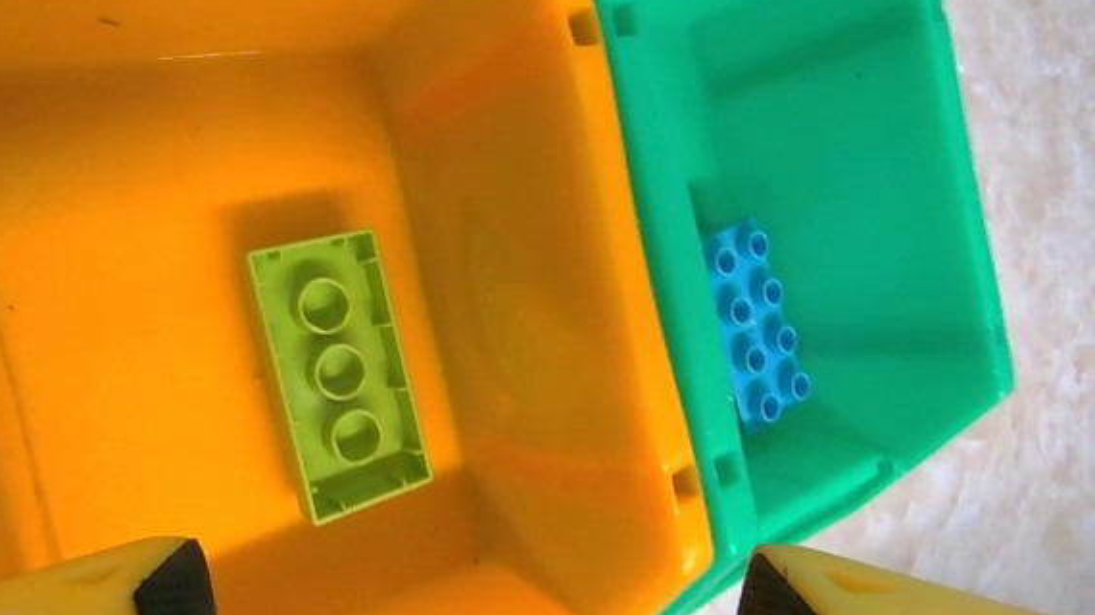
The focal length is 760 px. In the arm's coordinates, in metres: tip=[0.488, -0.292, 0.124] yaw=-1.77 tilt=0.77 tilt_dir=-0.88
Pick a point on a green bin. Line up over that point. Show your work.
Green bin: at (788, 8)
Where the gripper would land: (254, 486)
Offset right in the picture ≈ 0.133 m
Offset up in the picture ≈ 0.132 m
Picture right, in the arm's axes = (cos(yaw), sin(yaw)) = (cos(-1.77), sin(-1.77)) = (-0.198, -0.980)
Picture up, in the arm's axes = (-sin(yaw), cos(yaw)) = (0.980, -0.198)
Move = offset right × picture right + offset up × picture up = 0.133 × (-0.198, -0.980) + 0.132 × (0.980, -0.198) = (0.103, -0.156) m
Goal = tip + move = (0.488, -0.292) + (0.103, -0.156) = (0.591, -0.448) m
Length of the move = √(0.103² + (-0.156)²) = 0.187 m
Already lined up (within 0.02 m)? 0.187 ≥ 0.02, so no
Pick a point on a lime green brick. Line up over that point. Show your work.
Lime green brick: at (339, 373)
Where the gripper would land: (254, 486)
Offset right in the picture ≈ 0.017 m
Offset up in the picture ≈ 0.027 m
Picture right, in the arm's axes = (cos(yaw), sin(yaw)) = (cos(-1.77), sin(-1.77)) = (-0.198, -0.980)
Picture up, in the arm's axes = (-sin(yaw), cos(yaw)) = (0.980, -0.198)
Move = offset right × picture right + offset up × picture up = 0.017 × (-0.198, -0.980) + 0.027 × (0.980, -0.198) = (0.023, -0.022) m
Goal = tip + move = (0.488, -0.292) + (0.023, -0.022) = (0.511, -0.314) m
Length of the move = √(0.023² + (-0.022)²) = 0.032 m
Already lined up (within 0.02 m)? 0.032 ≥ 0.02, so no
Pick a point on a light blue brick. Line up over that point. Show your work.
Light blue brick: at (755, 323)
Where the gripper would land: (254, 486)
Offset right in the picture ≈ 0.147 m
Offset up in the picture ≈ 0.044 m
Picture right, in the arm's axes = (cos(yaw), sin(yaw)) = (cos(-1.77), sin(-1.77)) = (-0.198, -0.980)
Picture up, in the arm's axes = (-sin(yaw), cos(yaw)) = (0.980, -0.198)
Move = offset right × picture right + offset up × picture up = 0.147 × (-0.198, -0.980) + 0.044 × (0.980, -0.198) = (0.014, -0.153) m
Goal = tip + move = (0.488, -0.292) + (0.014, -0.153) = (0.502, -0.445) m
Length of the move = √(0.014² + (-0.153)²) = 0.154 m
Already lined up (within 0.02 m)? 0.154 ≥ 0.02, so no
